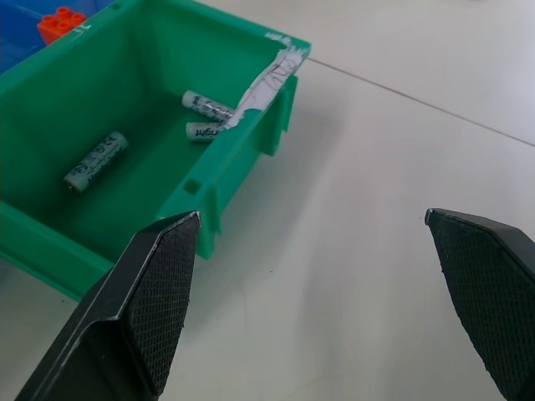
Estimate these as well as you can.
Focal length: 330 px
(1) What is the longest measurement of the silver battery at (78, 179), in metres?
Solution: about 0.050m
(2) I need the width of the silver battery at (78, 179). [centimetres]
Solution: about 1.4cm
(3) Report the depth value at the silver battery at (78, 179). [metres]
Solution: about 0.209m
